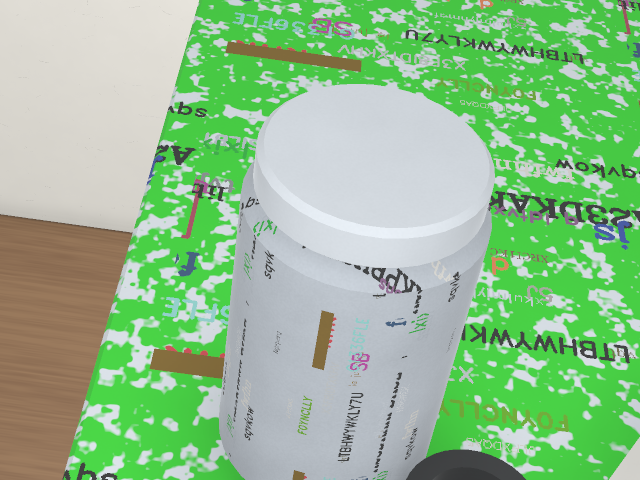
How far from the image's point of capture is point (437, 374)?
0.373 meters

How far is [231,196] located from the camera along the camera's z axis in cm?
52.4

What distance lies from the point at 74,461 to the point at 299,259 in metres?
0.132

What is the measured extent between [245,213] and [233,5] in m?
0.312

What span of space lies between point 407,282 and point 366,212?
0.024m

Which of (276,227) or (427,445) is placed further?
(427,445)

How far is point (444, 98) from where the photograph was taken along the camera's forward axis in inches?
23.53

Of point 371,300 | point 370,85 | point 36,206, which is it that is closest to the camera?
point 371,300

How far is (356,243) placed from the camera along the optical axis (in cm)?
32.4

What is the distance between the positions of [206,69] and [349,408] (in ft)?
0.891

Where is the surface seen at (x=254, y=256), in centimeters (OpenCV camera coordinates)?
(-1.9, 0.5, 34.7)

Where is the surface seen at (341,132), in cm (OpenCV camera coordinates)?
(0.6, -3.1, 35.0)

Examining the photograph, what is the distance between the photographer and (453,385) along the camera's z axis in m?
0.459

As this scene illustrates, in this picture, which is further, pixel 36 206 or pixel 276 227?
pixel 36 206

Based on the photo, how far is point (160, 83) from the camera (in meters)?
1.594

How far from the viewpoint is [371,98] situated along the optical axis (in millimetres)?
364

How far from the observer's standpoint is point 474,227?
338 mm

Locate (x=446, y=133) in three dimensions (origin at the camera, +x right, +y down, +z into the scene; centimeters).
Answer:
(3.7, -3.2, 35.6)

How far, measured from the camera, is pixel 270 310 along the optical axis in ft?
1.153

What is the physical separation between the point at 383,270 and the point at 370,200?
0.065 feet

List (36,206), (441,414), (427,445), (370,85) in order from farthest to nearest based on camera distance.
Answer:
(36,206), (441,414), (427,445), (370,85)

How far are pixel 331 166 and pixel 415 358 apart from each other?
6.4cm

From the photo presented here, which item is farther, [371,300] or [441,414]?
[441,414]
